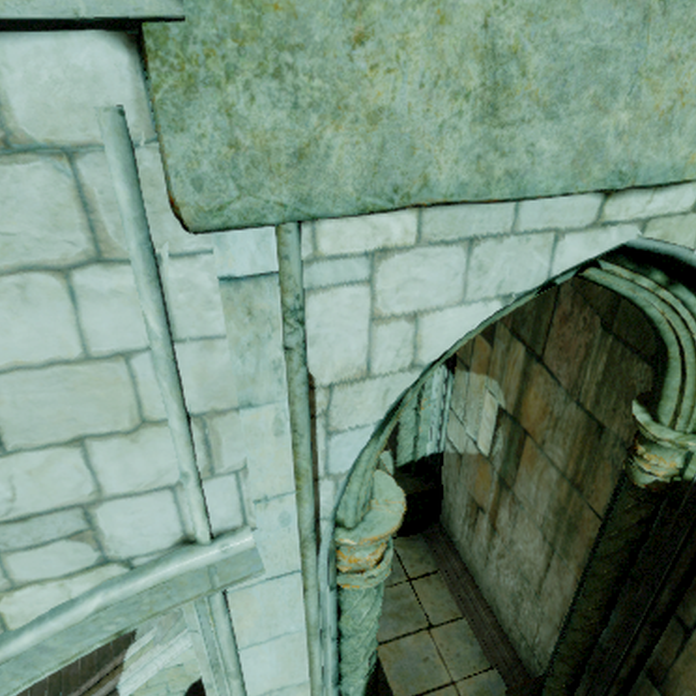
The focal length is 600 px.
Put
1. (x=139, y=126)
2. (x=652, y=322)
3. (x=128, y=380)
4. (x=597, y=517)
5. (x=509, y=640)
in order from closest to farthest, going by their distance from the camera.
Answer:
(x=139, y=126), (x=128, y=380), (x=652, y=322), (x=597, y=517), (x=509, y=640)

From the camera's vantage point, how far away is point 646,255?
2725 millimetres

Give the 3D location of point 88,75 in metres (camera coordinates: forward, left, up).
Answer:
(1.49, 0.61, 0.64)

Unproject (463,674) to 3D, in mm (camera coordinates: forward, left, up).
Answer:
(7453, -1505, -4261)

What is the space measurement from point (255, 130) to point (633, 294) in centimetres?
217

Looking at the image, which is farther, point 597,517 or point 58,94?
point 597,517

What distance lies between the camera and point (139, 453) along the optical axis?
2.10 meters

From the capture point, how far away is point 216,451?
2.20 meters

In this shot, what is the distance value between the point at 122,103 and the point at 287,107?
1.33 ft

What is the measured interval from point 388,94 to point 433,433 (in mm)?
7313

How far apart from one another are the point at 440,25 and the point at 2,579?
2.35 m

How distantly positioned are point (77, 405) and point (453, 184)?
4.52ft

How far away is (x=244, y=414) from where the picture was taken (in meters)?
2.17

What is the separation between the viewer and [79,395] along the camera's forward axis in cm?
192

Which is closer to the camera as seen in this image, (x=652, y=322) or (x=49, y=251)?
(x=49, y=251)

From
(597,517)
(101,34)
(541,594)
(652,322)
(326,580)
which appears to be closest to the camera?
(101,34)

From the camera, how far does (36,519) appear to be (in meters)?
2.11

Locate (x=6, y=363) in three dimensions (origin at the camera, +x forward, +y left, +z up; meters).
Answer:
(1.80, 0.99, -0.05)

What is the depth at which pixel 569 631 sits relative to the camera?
5.19 m

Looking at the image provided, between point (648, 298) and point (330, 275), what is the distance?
1833 mm

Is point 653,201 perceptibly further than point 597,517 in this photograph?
No

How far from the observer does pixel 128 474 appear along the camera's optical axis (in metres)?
2.13

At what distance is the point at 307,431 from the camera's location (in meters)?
2.27
